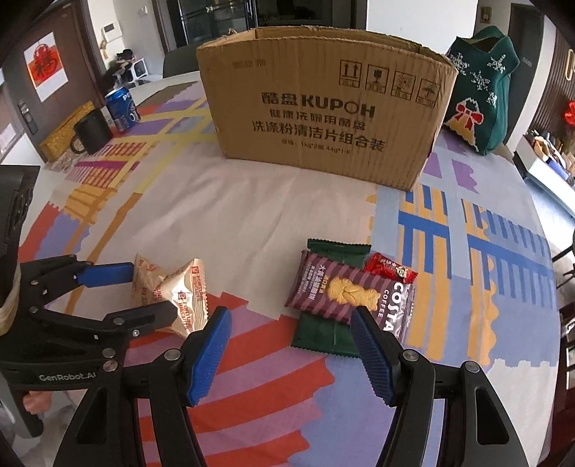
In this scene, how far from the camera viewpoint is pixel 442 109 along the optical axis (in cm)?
13.6

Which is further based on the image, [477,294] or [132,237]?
[132,237]

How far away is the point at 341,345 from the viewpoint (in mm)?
142

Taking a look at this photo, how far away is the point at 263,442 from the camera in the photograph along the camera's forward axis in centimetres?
10.9

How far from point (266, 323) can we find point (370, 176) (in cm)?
17.7

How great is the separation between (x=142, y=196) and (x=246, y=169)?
0.475 feet

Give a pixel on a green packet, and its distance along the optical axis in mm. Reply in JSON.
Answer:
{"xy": [325, 334], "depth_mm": 147}

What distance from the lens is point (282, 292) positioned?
0.576 feet

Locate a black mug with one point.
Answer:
[92, 135]

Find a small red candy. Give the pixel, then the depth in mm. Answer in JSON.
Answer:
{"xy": [389, 268], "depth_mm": 163}

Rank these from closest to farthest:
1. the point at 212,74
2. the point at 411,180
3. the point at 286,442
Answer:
the point at 286,442
the point at 212,74
the point at 411,180

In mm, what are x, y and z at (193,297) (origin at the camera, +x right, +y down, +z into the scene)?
(-70, 46, 154)

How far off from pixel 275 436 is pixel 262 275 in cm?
12.9

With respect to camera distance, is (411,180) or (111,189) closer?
(411,180)

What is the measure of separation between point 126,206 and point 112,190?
7.0cm

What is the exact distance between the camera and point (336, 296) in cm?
15.1

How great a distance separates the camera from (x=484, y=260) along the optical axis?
174mm

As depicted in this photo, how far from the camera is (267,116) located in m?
0.205

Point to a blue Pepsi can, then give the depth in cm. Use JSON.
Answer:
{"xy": [122, 106], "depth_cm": 34.7}

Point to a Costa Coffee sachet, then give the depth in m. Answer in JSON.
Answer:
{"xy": [394, 307], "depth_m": 0.143}

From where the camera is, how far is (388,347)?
0.075 metres

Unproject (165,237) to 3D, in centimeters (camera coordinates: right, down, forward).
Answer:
(-12.6, 0.3, 21.4)

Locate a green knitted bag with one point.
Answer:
(481, 84)
